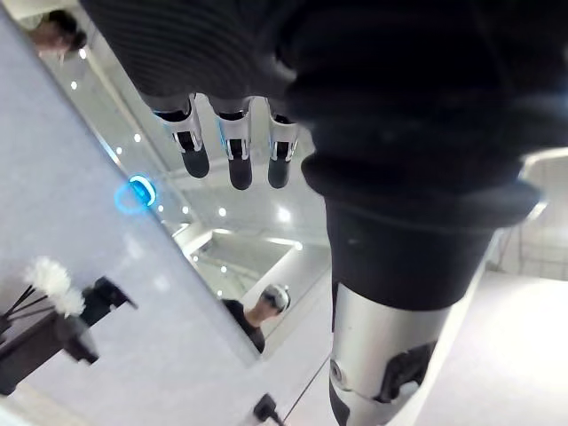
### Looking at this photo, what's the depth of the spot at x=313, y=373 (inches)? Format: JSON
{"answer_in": 42.5}

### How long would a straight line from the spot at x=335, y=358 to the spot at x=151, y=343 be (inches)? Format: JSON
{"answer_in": 26.5}

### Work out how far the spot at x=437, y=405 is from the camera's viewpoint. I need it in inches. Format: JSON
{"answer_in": 40.5}

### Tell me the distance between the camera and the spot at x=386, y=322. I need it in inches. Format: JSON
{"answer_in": 2.9}

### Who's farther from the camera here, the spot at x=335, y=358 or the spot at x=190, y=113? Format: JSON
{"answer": "spot at x=190, y=113"}

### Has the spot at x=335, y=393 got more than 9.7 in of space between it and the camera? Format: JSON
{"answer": false}

